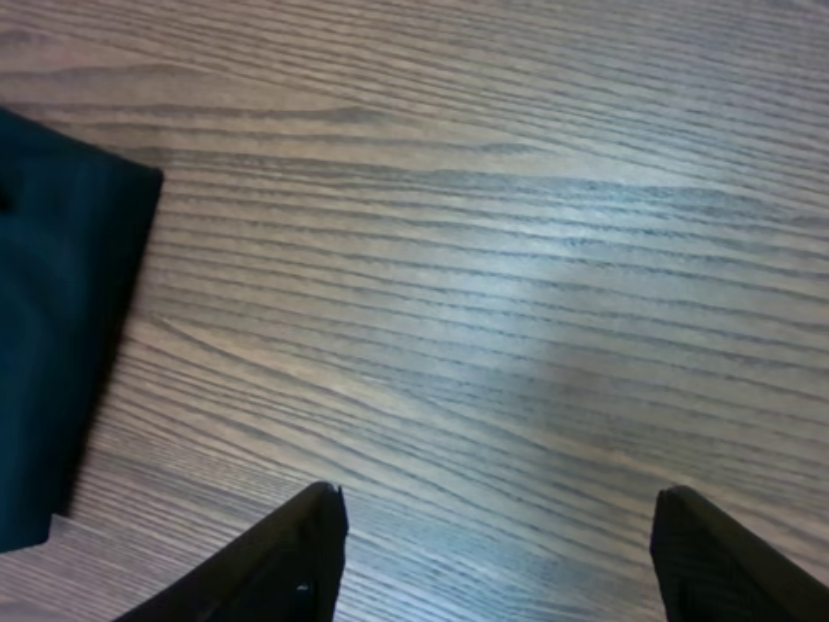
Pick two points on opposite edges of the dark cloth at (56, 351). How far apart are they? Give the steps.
Real size ≈ 18.3 cm
Endpoints: (56, 133), (56, 510)
Apparent size = 510 − 133 = 377 px
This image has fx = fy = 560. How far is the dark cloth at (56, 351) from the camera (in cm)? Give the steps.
Distance from the camera = focal length × real size ÷ apparent size = 560 × 18.3 ÷ 377 = 27.2 cm
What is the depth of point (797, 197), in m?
0.23
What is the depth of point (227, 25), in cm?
26.2
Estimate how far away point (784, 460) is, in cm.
23.5
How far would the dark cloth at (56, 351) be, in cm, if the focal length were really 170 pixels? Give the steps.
Distance from the camera = focal length × real size ÷ apparent size = 170 × 18.3 ÷ 377 = 8.3 cm
